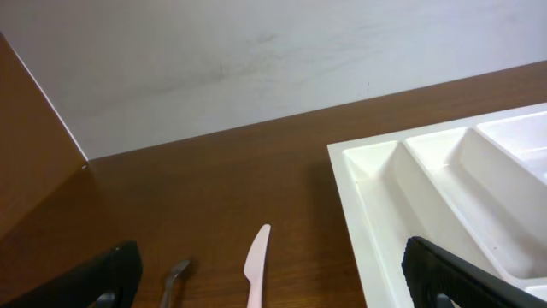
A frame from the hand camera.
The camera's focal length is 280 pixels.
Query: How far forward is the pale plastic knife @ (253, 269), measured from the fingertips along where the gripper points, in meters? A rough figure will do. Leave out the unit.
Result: 0.14
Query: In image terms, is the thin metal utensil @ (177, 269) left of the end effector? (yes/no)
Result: Yes
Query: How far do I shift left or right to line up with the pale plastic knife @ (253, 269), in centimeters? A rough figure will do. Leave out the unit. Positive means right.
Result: -2
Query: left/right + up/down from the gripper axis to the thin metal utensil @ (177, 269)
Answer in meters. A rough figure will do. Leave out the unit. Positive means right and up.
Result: -0.11, -0.18
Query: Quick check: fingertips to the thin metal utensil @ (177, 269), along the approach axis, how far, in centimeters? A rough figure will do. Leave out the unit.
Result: 15
